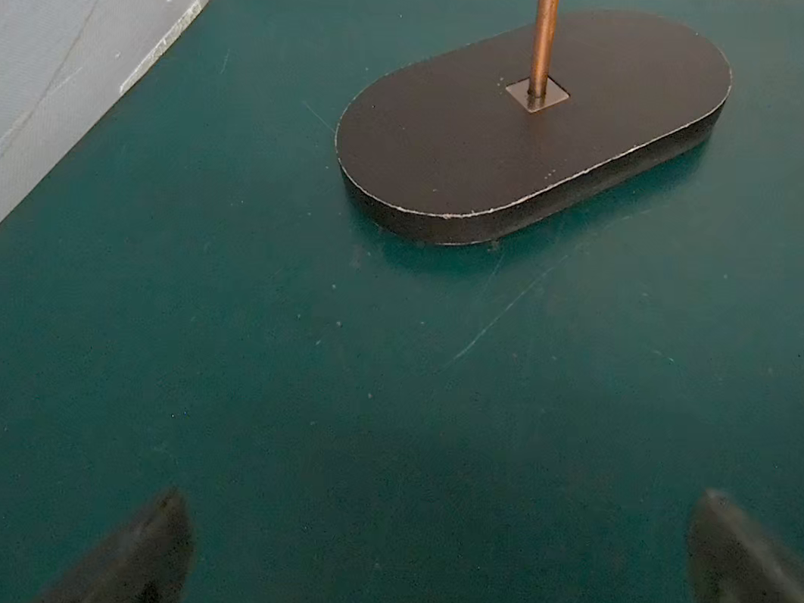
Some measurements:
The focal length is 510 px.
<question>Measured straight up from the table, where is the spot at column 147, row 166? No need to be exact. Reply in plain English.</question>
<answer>It's 0 cm up.</answer>
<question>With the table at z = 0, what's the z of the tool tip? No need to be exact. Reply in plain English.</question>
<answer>I'd estimate 7 cm.</answer>
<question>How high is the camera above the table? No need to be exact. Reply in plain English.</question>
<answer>The camera is at 17 cm.</answer>
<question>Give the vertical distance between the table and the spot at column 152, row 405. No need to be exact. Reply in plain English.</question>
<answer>It's 0 cm up.</answer>
